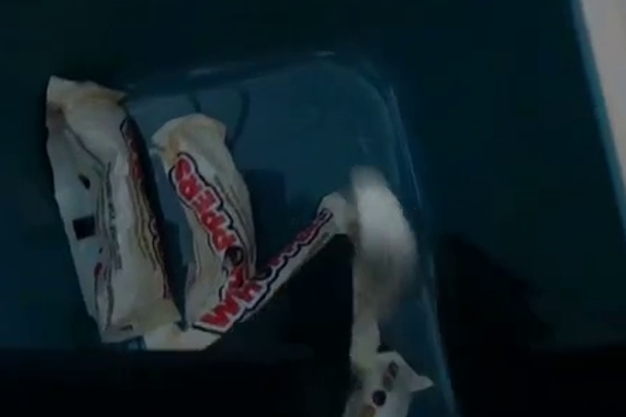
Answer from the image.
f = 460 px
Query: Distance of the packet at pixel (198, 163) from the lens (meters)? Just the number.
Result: 0.135
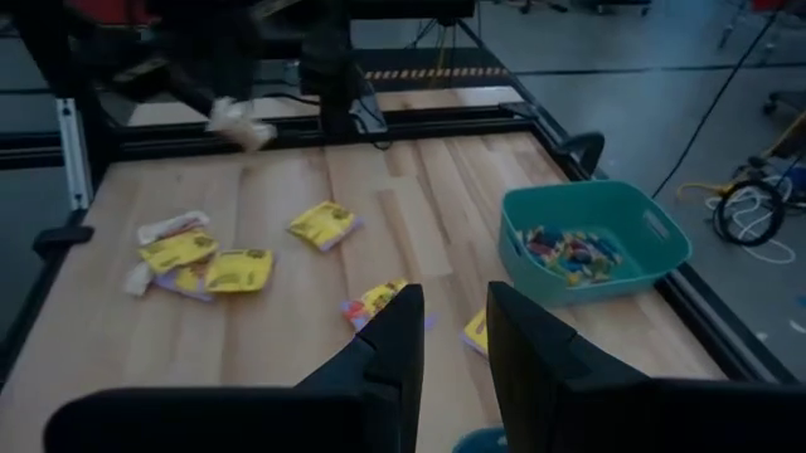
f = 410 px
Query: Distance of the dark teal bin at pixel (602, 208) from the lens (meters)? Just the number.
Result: 0.568
